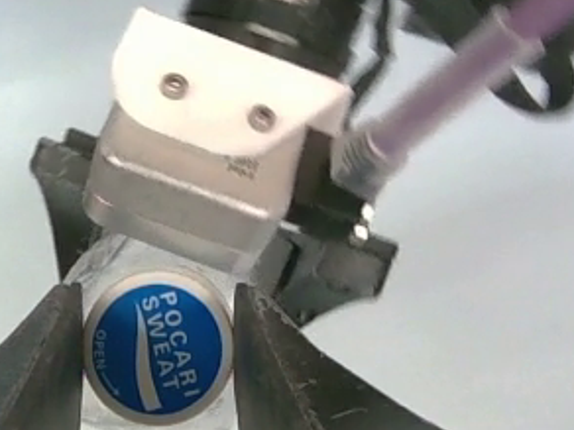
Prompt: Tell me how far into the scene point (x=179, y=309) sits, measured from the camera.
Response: That's 129mm.

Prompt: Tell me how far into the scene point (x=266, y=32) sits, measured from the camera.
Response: That's 224mm.

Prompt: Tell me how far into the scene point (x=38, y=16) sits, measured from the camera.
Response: That's 530mm.

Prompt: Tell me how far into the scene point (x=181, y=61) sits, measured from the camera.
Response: That's 159mm.

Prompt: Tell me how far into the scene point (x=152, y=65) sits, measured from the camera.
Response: That's 156mm.

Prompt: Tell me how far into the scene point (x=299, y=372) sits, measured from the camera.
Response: That's 98mm.

